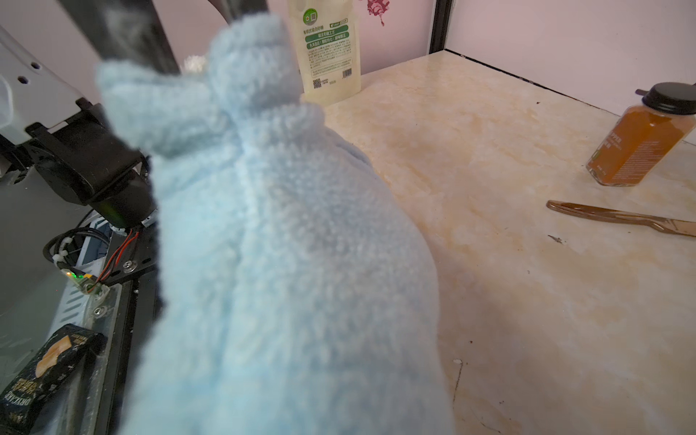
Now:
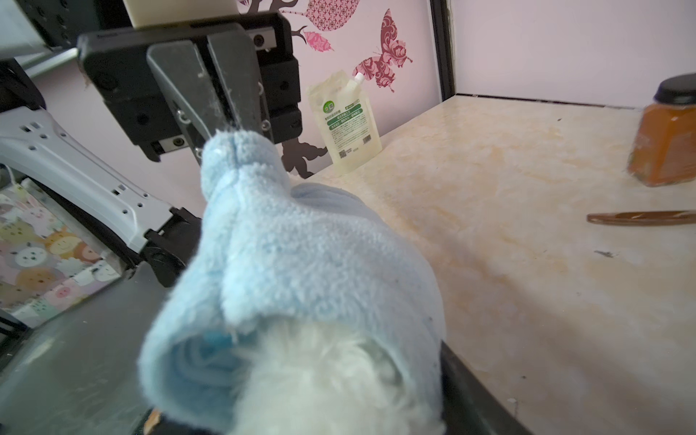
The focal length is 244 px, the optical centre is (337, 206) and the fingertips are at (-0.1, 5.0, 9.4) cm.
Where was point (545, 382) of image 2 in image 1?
[488, 348]
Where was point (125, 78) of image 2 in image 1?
out of view
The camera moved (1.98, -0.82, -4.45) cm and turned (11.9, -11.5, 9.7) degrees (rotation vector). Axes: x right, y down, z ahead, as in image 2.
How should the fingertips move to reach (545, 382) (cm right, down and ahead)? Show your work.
Same point in image 1: (488, 348)
Lens distortion: small
Without the rotation = (488, 348) rotated by (-11.9, 11.5, -9.7) degrees = (641, 421)
Disparity in x = 641 - 545 = 96 px
Pixels from centre = 641 - 337 = 304 px
Depth = (focal length * move right - pixels from centre * move ahead) / disparity = (244 * 1.98 - 304 * (-4.45)) / 96 = (483.12 - (-1352.8)) / 96 = 1835.92 / 96 = 19.1 cm
Right of the camera: about 16.2 cm
Down from the camera: about 12.9 cm
Offset = (right, down, depth) - fingertips = (16.2, 12.9, 19.1) - (-0.1, 5.0, 9.4) = (16.3, 7.9, 9.7) cm
Between the fingers? no
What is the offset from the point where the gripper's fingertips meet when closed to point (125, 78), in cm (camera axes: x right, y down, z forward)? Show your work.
Same point in image 1: out of view, so can't triangulate
Estimated depth: about 11.2 cm
Right of the camera: about -9.8 cm
Down from the camera: about -5.5 cm
Offset = (right, down, depth) - fingertips = (-9.8, -5.5, 11.2) - (-0.1, 5.0, 9.4) = (-9.7, -10.5, 1.8) cm
Between the fingers? no
